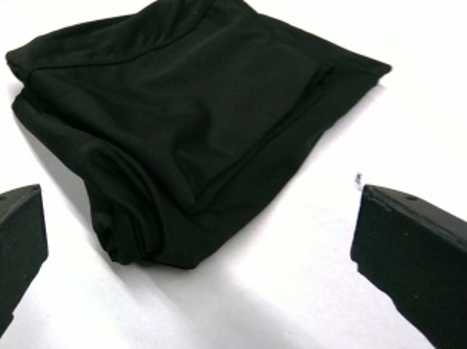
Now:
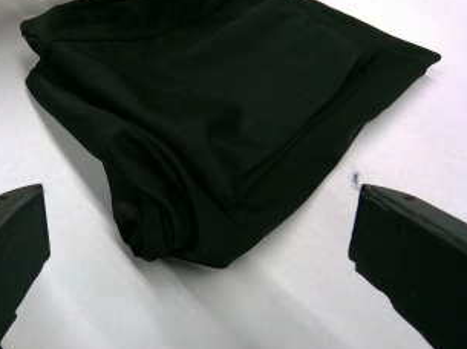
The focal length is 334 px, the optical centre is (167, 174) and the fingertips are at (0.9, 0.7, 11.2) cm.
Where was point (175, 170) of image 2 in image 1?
[144, 182]
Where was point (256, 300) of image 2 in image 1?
[224, 297]
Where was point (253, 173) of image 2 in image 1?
[217, 181]
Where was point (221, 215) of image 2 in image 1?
[185, 220]
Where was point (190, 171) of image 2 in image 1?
[157, 182]
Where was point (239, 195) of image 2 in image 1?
[204, 201]
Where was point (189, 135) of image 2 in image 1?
[155, 149]
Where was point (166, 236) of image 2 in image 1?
[137, 242]
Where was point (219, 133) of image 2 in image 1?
[186, 146]
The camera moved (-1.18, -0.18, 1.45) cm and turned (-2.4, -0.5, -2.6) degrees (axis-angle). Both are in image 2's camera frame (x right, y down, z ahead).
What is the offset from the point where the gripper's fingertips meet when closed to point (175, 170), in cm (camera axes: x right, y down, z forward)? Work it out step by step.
Same point in image 1: (144, 182)
Lens distortion: small
With the camera's turn undone = (144, 182) rotated by (2.4, 0.5, 2.6) degrees = (147, 167)
Shift in x = 147 − 175 = -28 px
Pixels from centre = 147 − 167 = -20 px
Depth = (focal length × move right − pixels from centre × move ahead) / shift = (334 × (-1.18) − (-20) × 1.45) / (-28) = (-394.12 − (-29)) / (-28) = -365.12 / (-28) = 13.0 cm
Right of the camera = (x − centre x) × depth / focal length = (175 − 167) × 13.0 / 334 = 0.3 cm
Down from the camera = (y − centre y) × depth / focal length = (170 − 174) × 13.0 / 334 = -0.2 cm
From the fingertips = (right, down, depth) − fingertips = (0.3, -0.2, 13.0) − (0.9, 0.7, 11.2) = (-0.6, -0.9, 1.8) cm
Between the fingers? no
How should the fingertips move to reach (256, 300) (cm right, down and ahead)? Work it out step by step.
Same point in image 1: (224, 297)
Lens distortion: small
With the camera's turn undone = (224, 297) rotated by (2.4, 0.5, 2.6) degrees = (221, 284)
Shift in x = 221 − 256 = -35 px
Pixels from centre = 221 − 167 = 54 px
Depth = (focal length × move right − pixels from centre × move ahead) / shift = (334 × (-1.18) − 54 × 1.45) / (-35) = (-394.12 − 78.3) / (-35) = -472.42 / (-35) = 13.5 cm
Right of the camera = (x − centre x) × depth / focal length = (256 − 167) × 13.5 / 334 = 3.6 cm
Down from the camera = (y − centre y) × depth / focal length = (300 − 174) × 13.5 / 334 = 5.1 cm
From the fingertips = (right, down, depth) − fingertips = (3.6, 5.1, 13.5) − (0.9, 0.7, 11.2) = (2.7, 4.4, 2.3) cm
Between the fingers? no
